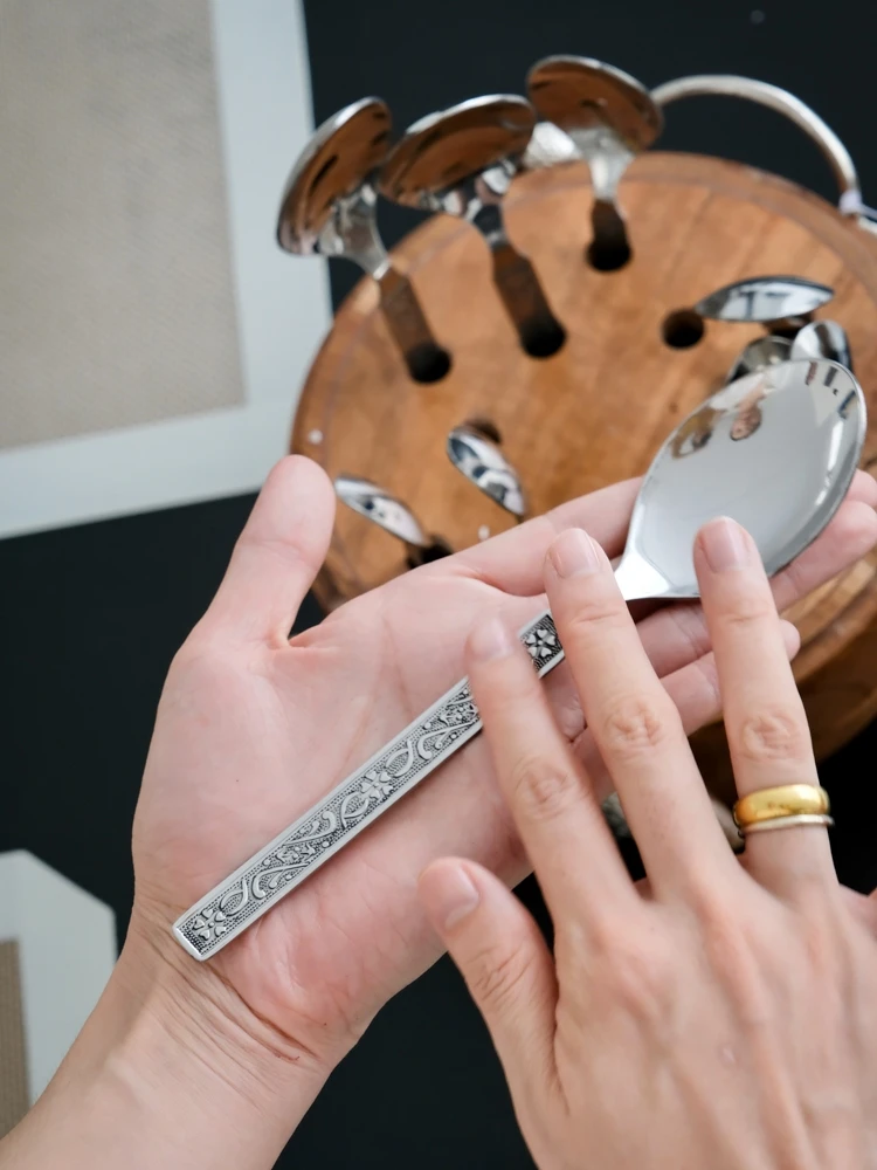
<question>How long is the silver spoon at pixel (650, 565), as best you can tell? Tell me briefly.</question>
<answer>Roughly 208 millimetres.</answer>
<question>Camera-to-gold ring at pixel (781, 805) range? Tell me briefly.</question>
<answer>Approximately 287 millimetres.</answer>
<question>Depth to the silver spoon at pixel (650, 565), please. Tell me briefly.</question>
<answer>Maybe 341 millimetres.</answer>
